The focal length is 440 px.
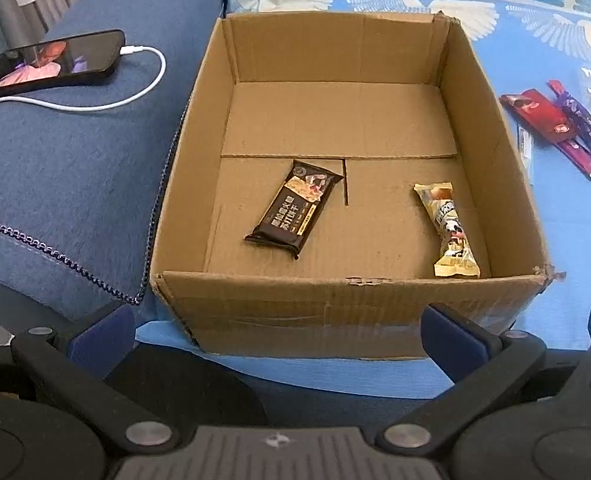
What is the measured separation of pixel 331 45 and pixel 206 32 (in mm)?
190

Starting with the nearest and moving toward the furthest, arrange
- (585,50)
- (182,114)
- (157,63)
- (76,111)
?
(76,111) < (157,63) < (182,114) < (585,50)

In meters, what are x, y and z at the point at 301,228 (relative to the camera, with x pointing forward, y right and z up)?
(0.396, 0.005, 0.011)

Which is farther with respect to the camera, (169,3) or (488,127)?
(169,3)

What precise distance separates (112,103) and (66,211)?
0.114 m

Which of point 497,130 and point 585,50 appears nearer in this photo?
point 497,130

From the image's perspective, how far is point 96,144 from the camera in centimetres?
34.7

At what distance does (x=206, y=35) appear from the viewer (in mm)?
554

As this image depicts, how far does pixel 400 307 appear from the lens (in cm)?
29.8

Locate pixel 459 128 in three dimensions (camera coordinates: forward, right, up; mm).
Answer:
(455, 183, 121)

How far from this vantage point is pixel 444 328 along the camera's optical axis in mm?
121

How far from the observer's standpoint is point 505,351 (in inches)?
3.46

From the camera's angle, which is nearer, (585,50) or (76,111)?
(76,111)

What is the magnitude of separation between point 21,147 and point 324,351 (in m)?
0.313

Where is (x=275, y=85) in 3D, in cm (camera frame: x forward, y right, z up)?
(53.1, -2.5, 19.4)

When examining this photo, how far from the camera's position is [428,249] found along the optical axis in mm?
398

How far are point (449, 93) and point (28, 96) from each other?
460 millimetres

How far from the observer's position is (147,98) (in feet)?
1.275

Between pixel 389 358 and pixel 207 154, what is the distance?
0.258 metres

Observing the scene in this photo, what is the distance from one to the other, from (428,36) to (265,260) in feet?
1.052

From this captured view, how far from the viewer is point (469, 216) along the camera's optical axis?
1.352 ft

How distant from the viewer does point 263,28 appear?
0.471 metres

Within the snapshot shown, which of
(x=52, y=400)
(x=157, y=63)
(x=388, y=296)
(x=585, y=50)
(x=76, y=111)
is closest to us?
(x=52, y=400)
